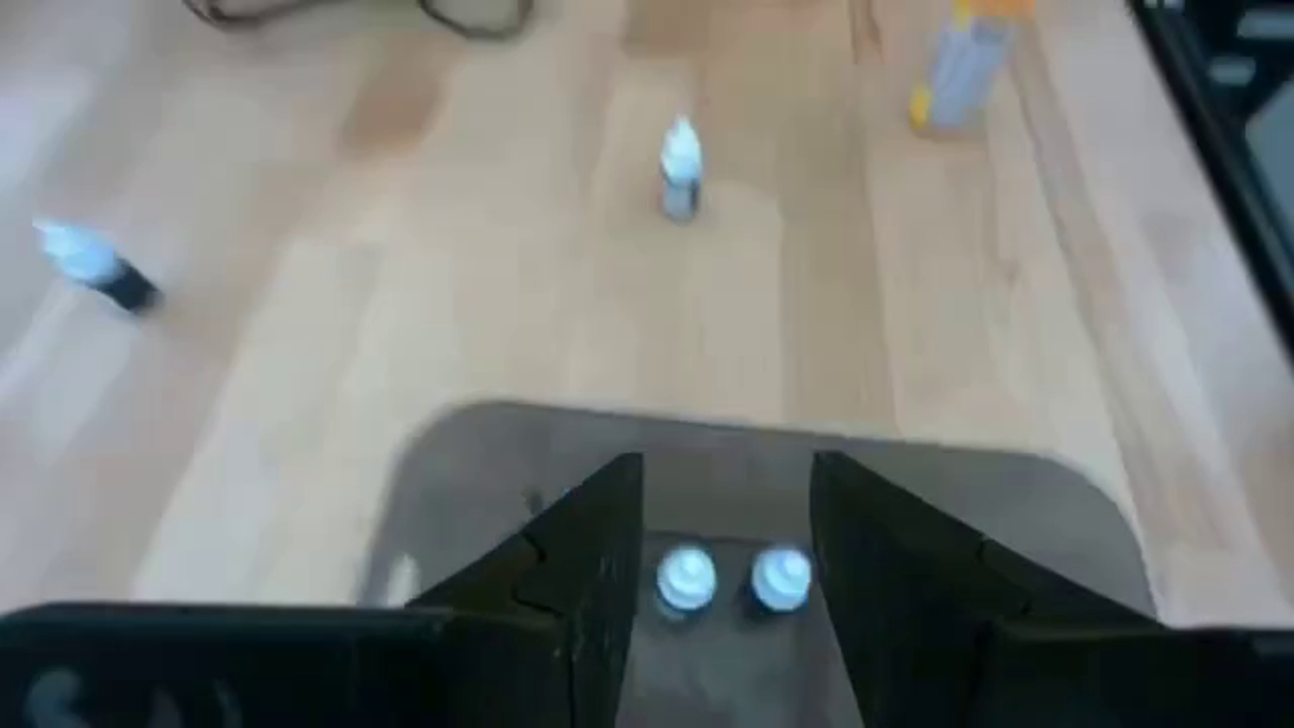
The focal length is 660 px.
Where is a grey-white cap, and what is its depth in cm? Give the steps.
Location: (783, 567)
Edge pixels: (781, 547), (781, 611)
Size in the image = 611 − 547 = 64 px
True size ≈ 2.1 cm
Depth = focal length × true size ÷ size in the image = 660 × 2.1 ÷ 64 = 21.7 cm
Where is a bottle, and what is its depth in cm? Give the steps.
Location: (87, 261)
Edge pixels: (75, 282), (110, 245)
Size in the image = √((110 − 75)² + (282 − 245)²) = 51 px
True size ≈ 2.0 cm
Depth = focal length × true size ÷ size in the image = 660 × 2.0 ÷ 51 = 25.9 cm
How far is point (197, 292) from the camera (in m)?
0.29
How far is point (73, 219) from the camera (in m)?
0.31
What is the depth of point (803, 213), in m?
0.34
